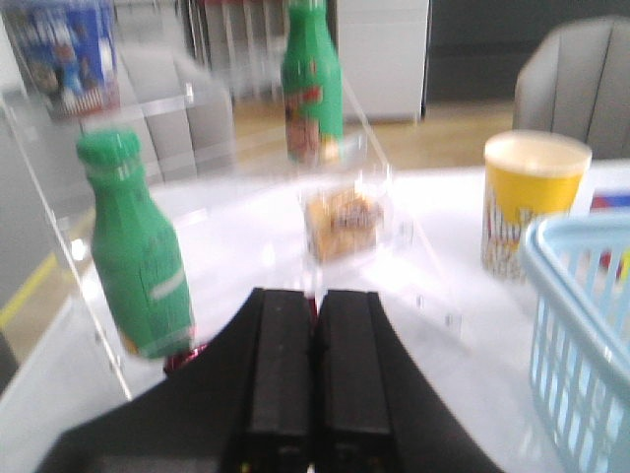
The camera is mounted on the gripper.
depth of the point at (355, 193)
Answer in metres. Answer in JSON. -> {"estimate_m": 0.516}
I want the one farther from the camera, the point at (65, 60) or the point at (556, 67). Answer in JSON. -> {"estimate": "point at (556, 67)"}
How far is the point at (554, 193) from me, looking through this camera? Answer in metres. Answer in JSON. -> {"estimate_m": 0.564}
